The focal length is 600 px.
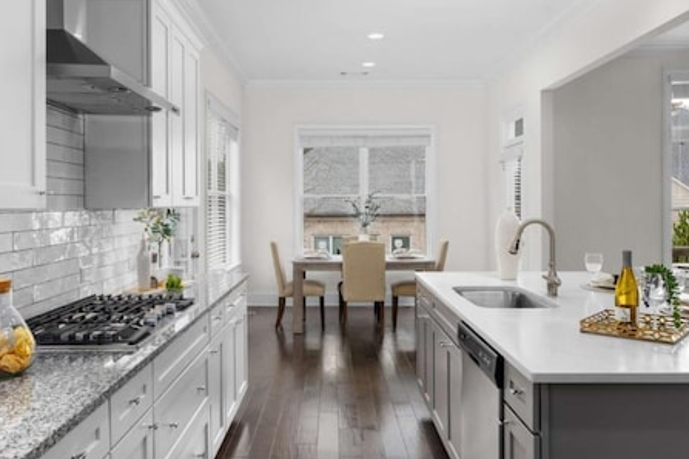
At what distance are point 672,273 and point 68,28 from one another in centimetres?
251

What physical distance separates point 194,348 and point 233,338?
39.2 inches

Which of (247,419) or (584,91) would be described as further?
(584,91)

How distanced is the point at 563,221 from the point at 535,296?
3264 mm

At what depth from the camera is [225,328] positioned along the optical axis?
10.6ft

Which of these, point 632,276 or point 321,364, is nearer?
point 632,276

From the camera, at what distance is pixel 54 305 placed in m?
2.51

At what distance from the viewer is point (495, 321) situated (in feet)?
7.96

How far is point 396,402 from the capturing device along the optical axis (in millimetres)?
4122

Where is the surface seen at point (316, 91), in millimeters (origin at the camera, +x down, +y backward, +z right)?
(-1778, -7743, -363)

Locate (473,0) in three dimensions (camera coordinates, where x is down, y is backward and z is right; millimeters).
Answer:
(-1806, -4785, 1017)

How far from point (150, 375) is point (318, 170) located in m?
6.13

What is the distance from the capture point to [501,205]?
24.0 feet

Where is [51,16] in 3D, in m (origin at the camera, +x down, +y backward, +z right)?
(-0.79, -2.18, -1.09)

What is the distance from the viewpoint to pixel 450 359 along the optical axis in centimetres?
290

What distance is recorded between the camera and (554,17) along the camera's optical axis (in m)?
5.19

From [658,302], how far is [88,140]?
2.58 metres

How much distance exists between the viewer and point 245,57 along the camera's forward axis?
649 cm

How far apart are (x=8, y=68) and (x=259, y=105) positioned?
6.23 m

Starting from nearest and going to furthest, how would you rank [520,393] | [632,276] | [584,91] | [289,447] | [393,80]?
[520,393] → [632,276] → [289,447] → [584,91] → [393,80]

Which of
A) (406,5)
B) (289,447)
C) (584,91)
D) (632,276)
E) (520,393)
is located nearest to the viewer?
(520,393)

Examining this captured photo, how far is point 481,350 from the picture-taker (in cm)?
220

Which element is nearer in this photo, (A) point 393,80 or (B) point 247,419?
(B) point 247,419
